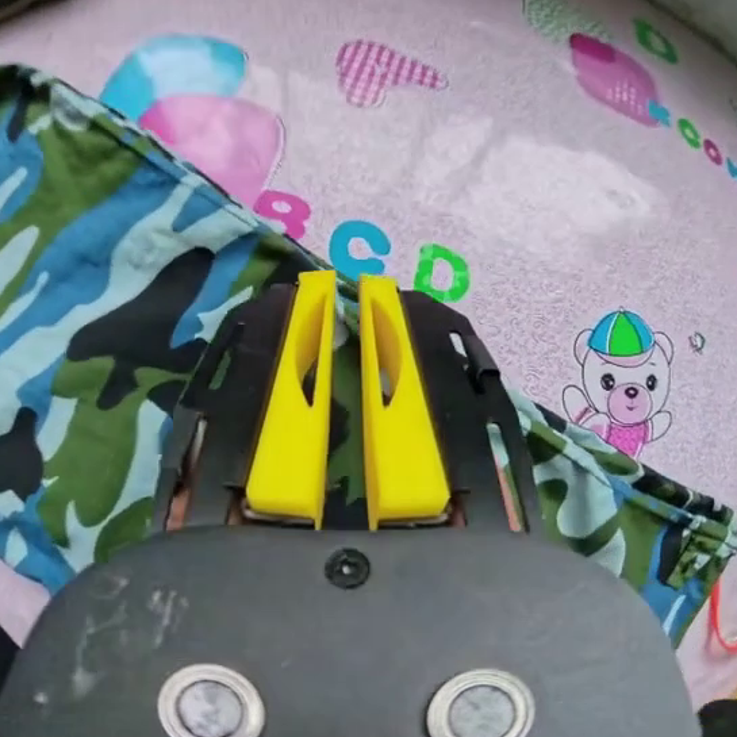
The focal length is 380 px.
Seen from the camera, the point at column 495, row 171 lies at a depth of ten inches.
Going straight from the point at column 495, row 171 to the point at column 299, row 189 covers six inches.
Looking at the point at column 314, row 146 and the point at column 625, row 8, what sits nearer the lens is the point at column 314, row 146.
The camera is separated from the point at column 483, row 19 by ten inches.
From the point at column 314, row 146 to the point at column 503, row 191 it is six inches.
